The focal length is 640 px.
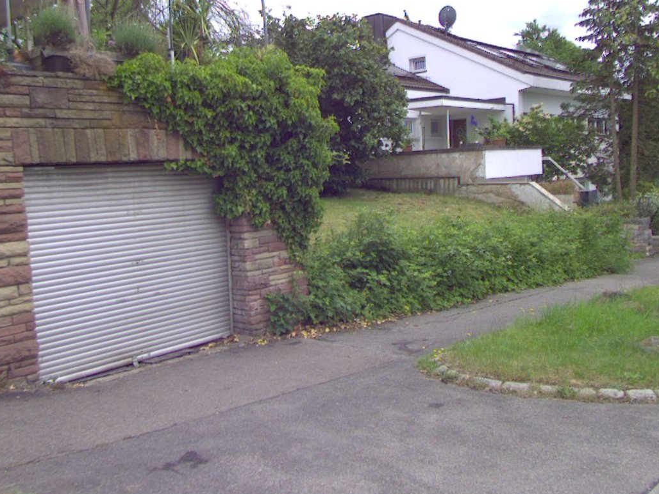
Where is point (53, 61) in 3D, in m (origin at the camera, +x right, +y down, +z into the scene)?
(-2.55, -1.65, 5.54)

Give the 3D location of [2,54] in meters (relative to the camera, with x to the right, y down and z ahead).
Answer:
(-2.81, -1.59, 5.12)

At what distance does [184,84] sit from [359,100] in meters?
10.7

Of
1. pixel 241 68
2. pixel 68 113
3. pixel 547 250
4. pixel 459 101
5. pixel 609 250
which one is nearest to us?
pixel 68 113

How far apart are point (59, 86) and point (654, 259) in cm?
1640

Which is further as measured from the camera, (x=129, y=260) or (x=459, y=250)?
(x=459, y=250)

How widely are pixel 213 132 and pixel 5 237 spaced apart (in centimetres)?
245

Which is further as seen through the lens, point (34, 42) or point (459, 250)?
point (459, 250)

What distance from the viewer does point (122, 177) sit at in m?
6.20

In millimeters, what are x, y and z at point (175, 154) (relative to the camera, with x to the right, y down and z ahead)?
(-1600, -924, 6409)

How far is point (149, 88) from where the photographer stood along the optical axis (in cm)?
607

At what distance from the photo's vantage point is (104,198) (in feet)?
19.8

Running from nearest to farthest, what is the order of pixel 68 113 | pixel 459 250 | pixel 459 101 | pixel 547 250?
pixel 68 113
pixel 459 250
pixel 547 250
pixel 459 101

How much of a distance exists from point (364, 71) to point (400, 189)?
477 cm

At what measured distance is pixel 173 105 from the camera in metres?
6.26

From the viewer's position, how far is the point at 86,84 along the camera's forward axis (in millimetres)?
5649

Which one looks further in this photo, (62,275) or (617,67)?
(617,67)

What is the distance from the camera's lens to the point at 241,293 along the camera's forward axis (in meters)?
7.39

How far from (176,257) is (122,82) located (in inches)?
74.7

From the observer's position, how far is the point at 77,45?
5687 mm

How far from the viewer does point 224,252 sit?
7.32 m

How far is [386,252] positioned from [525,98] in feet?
60.7

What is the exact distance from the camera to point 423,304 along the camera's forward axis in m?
9.33
